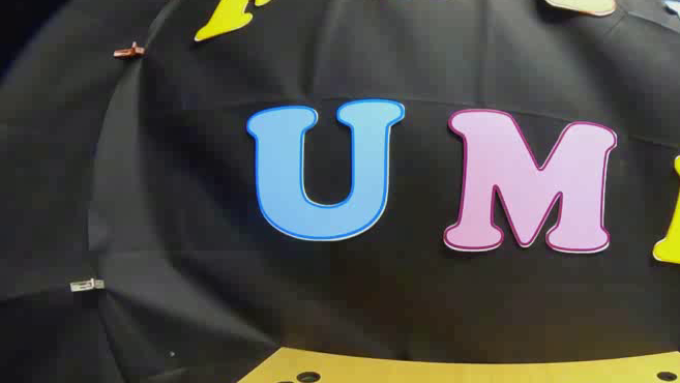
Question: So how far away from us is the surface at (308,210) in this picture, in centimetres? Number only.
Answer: 68.4

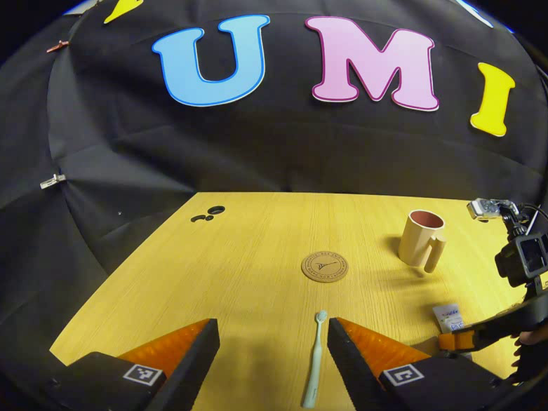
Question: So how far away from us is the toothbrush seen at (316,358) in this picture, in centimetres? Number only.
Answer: 22.0

